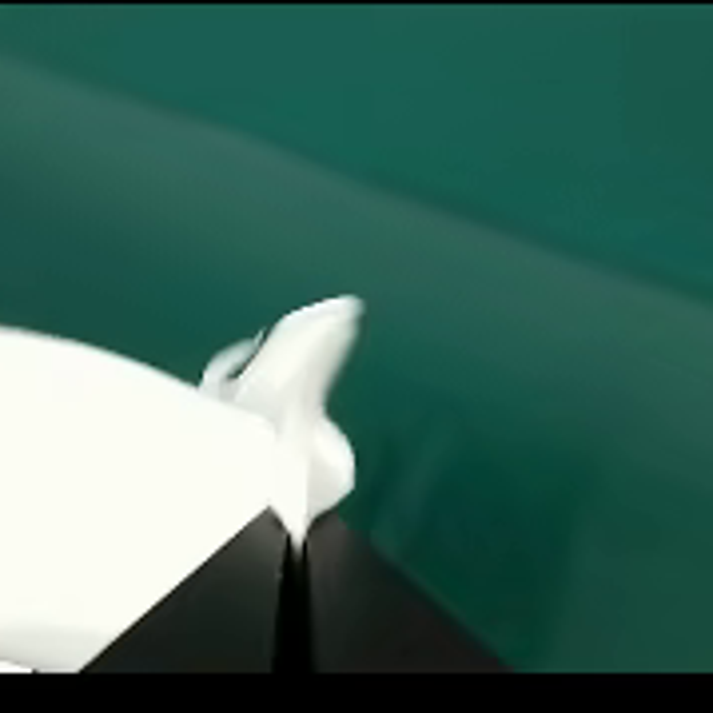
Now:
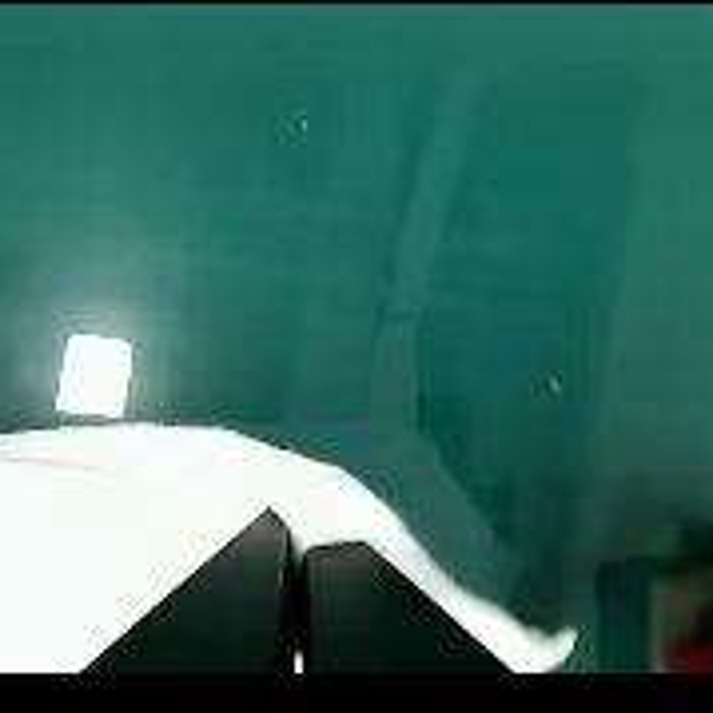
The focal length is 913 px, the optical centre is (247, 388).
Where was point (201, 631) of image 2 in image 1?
on the gripper
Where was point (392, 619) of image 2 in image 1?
on the gripper
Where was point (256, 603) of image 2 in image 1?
on the gripper
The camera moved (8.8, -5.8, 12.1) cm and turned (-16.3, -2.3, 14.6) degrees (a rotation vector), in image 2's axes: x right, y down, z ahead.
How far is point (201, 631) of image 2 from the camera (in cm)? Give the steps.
Same point in image 1: it moves with the camera, so can't triangulate
Estimated depth ~ 11.2 cm
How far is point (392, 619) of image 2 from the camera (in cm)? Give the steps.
Same point in image 1: it moves with the camera, so can't triangulate
Estimated depth ~ 11.5 cm
